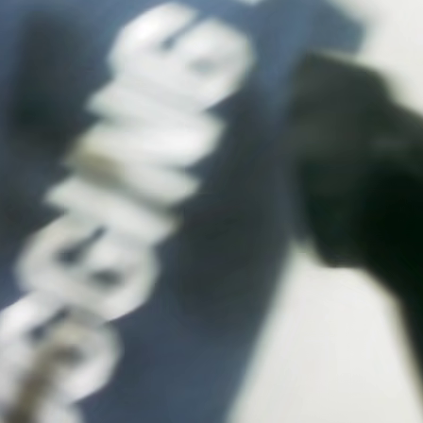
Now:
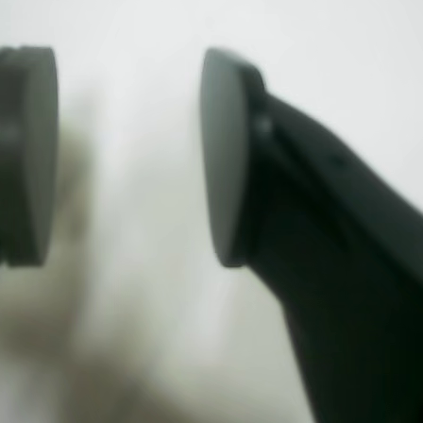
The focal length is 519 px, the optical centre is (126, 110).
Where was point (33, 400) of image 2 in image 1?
out of view
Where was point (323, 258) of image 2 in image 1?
on the gripper
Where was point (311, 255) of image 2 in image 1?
on the gripper
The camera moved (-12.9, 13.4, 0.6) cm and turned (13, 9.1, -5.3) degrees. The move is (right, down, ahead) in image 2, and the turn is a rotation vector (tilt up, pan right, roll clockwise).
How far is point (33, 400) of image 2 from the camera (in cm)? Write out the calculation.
Match in image 1: out of view, so can't triangulate
Estimated depth ≈ 15.3 cm
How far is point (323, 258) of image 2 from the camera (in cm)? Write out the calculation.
Match in image 1: it moves with the camera, so can't triangulate
Estimated depth ≈ 7.3 cm
